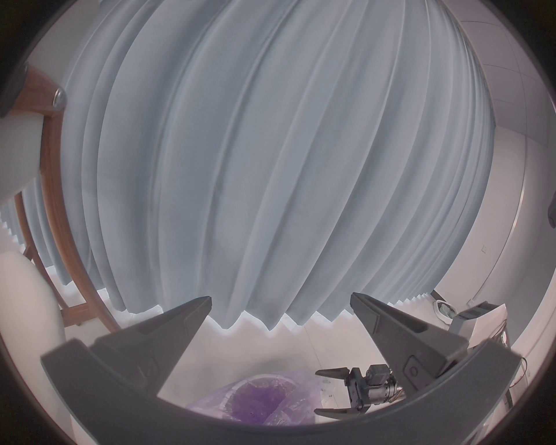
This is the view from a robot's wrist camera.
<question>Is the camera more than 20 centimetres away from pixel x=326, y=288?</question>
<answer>Yes</answer>
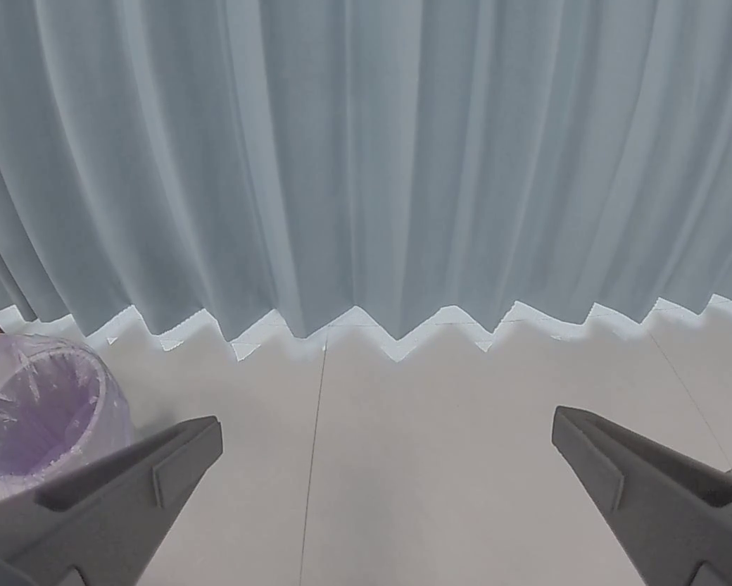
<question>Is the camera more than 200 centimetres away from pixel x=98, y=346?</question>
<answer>No</answer>
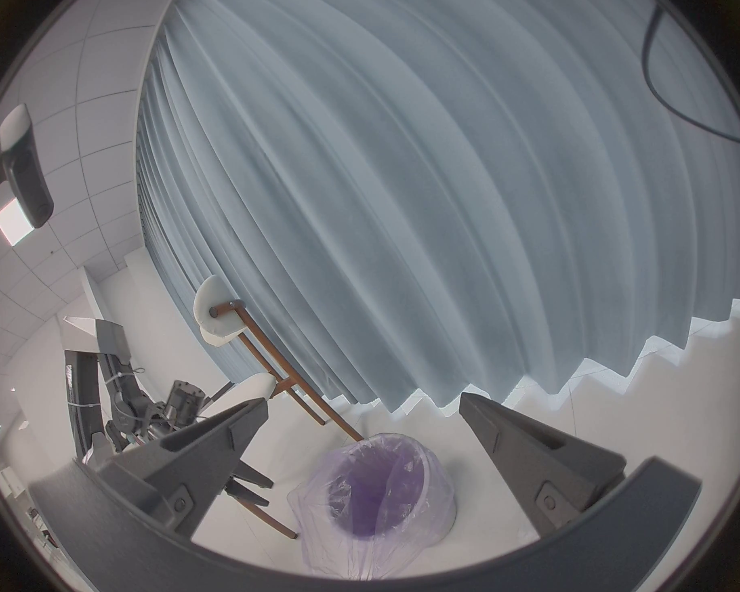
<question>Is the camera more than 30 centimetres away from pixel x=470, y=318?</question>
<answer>Yes</answer>
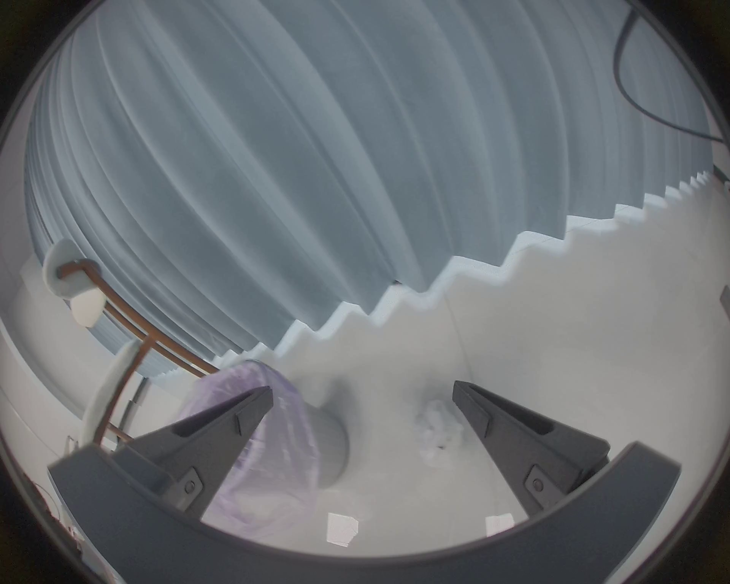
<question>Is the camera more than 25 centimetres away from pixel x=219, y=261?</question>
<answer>Yes</answer>
